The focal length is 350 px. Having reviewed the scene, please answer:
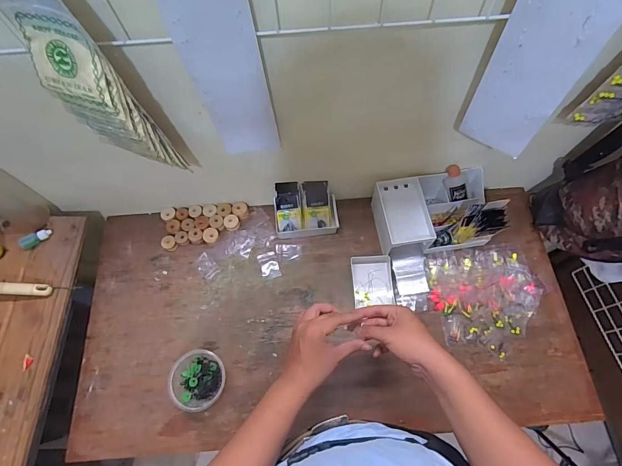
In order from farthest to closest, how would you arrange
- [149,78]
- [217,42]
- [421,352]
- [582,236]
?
[582,236] → [149,78] → [421,352] → [217,42]

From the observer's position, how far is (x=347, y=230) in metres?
0.81

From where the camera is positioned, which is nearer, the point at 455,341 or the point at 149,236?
the point at 455,341

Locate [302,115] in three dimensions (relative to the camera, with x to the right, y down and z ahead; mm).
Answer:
(-15, -203, 605)

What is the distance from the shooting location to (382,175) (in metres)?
0.75

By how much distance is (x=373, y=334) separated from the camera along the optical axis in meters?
0.55

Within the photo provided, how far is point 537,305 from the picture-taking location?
2.356ft

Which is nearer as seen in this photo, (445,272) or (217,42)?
(217,42)

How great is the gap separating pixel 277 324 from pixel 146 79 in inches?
19.74

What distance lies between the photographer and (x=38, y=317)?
0.66m

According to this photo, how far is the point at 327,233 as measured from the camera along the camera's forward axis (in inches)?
31.31

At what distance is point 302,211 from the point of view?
2.565 ft

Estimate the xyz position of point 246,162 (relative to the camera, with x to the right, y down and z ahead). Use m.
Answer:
(-0.123, -0.136, 0.677)

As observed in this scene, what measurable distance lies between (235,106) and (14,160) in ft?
1.57

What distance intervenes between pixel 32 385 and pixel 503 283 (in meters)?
0.91

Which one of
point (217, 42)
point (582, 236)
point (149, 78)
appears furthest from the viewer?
point (582, 236)

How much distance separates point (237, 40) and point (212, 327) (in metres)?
0.54

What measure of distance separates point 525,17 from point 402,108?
23.3cm

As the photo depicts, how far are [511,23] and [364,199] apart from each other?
0.47 metres

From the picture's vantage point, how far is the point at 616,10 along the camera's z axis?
0.34 meters

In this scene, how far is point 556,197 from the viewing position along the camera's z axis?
2.406ft

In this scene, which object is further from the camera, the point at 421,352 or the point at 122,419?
the point at 122,419

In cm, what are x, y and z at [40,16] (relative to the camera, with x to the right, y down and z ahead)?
(-28.4, -22.7, 36.9)
